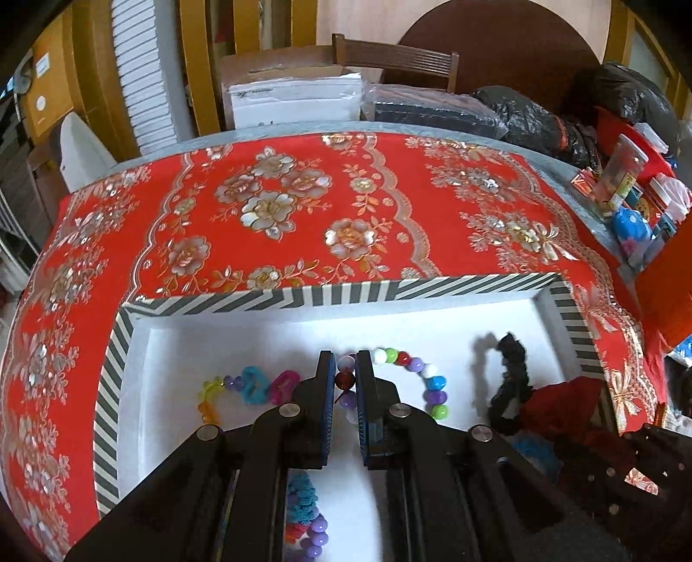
i need the depth for the white tray at pixel (x=302, y=298)
Use mm. Digits only. -> 152
What depth would a depth sensor at the camera report for the point at (x=193, y=361)? Use mm. Digits only. -> 149
Need the farther of the point at (x=356, y=362) and the point at (x=538, y=230) from the camera. -> point at (x=538, y=230)
Estimate the extra distance from the camera to the point at (x=498, y=167) compared with the point at (x=555, y=295). Use mm. Digits only. -> 170
Camera distance of the point at (x=316, y=489)? Use mm. Digits only. -> 114
Based on this photo, what's the distance between the point at (x=356, y=362) and the white tray at pixel (x=302, y=298)? Use mm. Digits only. -> 55
What's the depth to the point at (x=169, y=139)? Use mm. Digits only. -> 704
